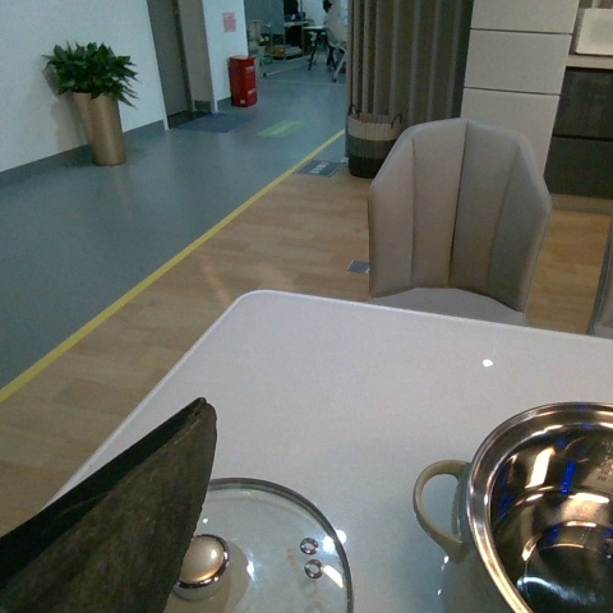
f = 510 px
- the pot at (549, 420) side-to-side offset from the fingertips: Right 13.4 cm
- forward reach from the jaw tips to the pot at (549, 420): 24.1 cm
